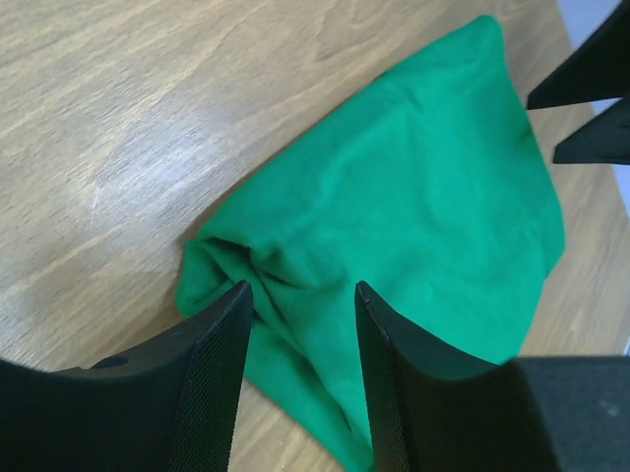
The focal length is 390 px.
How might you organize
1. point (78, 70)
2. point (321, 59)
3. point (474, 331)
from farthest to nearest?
point (474, 331)
point (321, 59)
point (78, 70)

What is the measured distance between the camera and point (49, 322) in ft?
0.471

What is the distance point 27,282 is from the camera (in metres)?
0.140

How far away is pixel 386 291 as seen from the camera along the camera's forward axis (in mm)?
207

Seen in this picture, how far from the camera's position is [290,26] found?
0.676ft

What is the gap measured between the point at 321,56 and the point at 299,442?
0.213 metres

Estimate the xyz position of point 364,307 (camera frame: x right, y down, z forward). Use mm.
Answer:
(14, 20, 119)

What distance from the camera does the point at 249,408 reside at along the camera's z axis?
0.188 meters

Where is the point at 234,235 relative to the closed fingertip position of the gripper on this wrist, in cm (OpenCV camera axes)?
(-2.8, -1.9, 0.7)

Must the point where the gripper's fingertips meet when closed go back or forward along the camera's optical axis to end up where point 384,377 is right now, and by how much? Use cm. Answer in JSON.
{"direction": "back", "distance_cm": 6.5}

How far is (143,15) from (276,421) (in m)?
0.200

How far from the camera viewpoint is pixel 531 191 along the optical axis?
284 mm

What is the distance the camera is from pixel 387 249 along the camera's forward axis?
21.3 centimetres

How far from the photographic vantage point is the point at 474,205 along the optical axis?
25.9 cm

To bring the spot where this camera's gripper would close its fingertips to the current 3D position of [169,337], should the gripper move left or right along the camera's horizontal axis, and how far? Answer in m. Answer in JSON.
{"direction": "left", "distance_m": 0.029}

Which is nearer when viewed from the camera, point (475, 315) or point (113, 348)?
point (113, 348)

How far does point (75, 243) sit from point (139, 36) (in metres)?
0.091

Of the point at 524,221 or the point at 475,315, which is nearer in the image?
the point at 475,315

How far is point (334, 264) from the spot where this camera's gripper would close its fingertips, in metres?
0.040

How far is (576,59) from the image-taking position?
10.49 inches

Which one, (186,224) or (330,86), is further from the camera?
(330,86)

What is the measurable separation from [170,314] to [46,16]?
0.126 meters

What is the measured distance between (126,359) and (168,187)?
108mm

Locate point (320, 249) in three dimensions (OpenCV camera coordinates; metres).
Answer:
(0.001, 0.004, 0.182)

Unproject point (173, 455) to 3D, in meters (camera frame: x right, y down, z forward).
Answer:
(-0.027, 0.041, 0.072)

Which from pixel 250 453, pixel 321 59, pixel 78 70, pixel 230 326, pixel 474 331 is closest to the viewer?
pixel 230 326

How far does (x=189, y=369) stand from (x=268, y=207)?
0.097 meters
